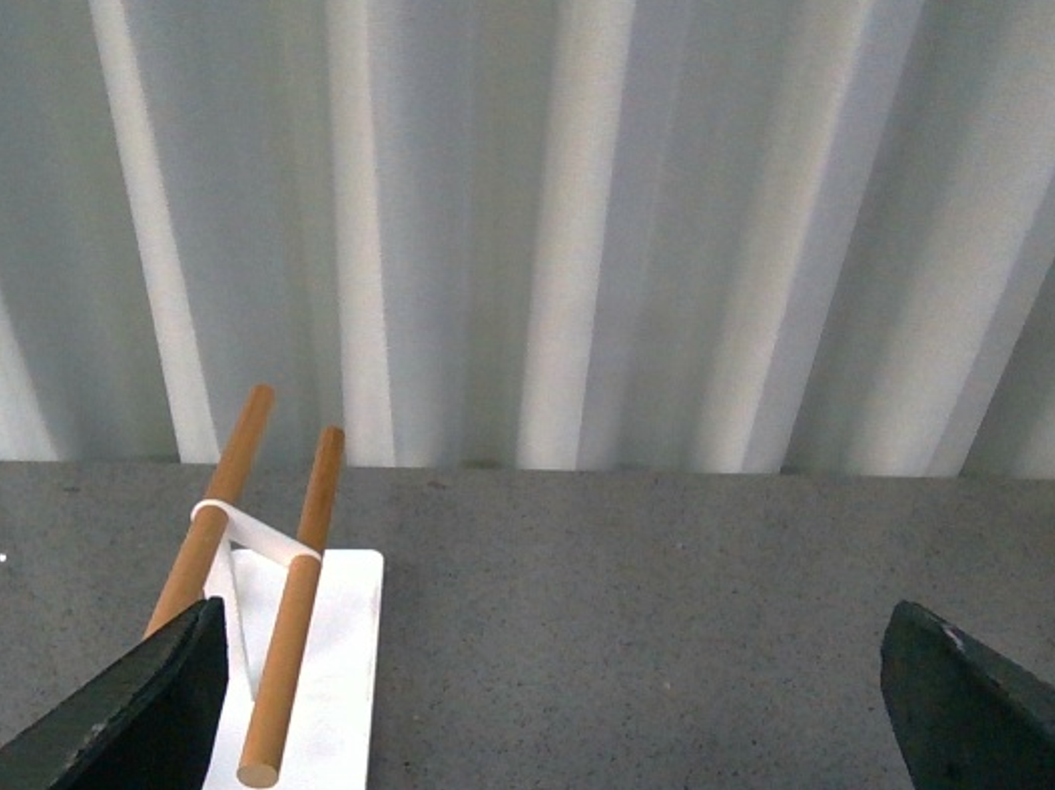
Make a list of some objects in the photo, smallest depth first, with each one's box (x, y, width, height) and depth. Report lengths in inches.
- brown wooden rod: [237, 427, 108, 361]; 10.9 in
- brown wooden rod: [144, 385, 131, 253]; 12.8 in

